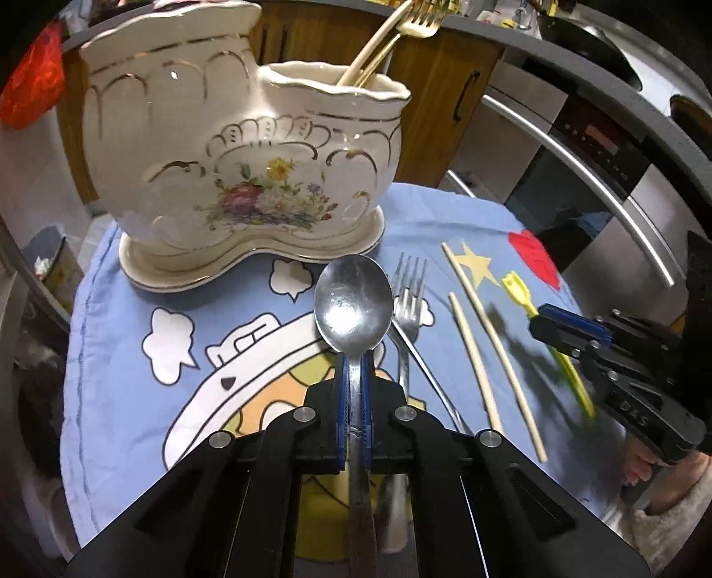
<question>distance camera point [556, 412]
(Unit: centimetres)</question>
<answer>15.7 centimetres.</answer>
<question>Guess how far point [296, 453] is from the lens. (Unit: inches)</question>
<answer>Roughly 2.6 inches.</answer>
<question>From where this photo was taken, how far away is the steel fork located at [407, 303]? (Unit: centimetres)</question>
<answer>I'd say 18.5 centimetres.</answer>
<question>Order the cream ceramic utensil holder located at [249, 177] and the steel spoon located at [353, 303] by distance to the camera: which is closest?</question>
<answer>the cream ceramic utensil holder</answer>
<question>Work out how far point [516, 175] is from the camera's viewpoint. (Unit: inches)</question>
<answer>17.8 inches, roughly.</answer>
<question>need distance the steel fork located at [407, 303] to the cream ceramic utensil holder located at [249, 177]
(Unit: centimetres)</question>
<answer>I'd say 12.7 centimetres.</answer>
